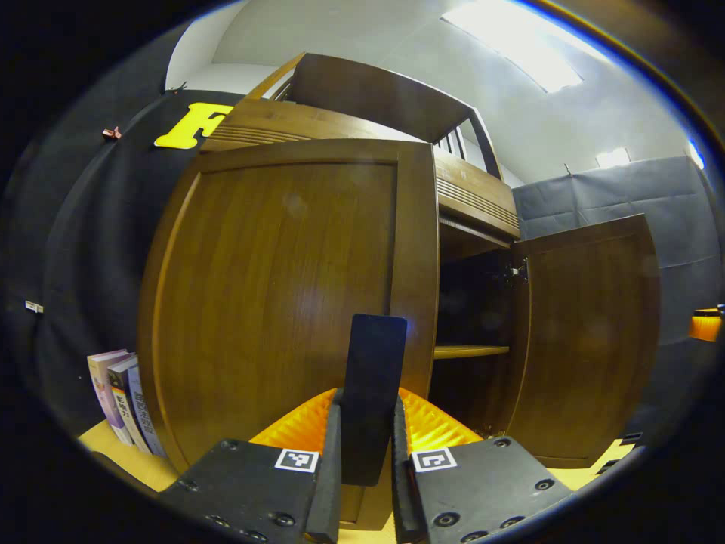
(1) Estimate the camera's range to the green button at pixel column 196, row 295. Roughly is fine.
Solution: I can't spot any green button.
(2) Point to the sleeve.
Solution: The camera can't see the sleeve from here.
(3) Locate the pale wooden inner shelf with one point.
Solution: column 469, row 351
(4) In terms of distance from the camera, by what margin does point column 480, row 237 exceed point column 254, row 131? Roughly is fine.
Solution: Around 0.14 m
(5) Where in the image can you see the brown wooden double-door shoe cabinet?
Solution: column 472, row 204
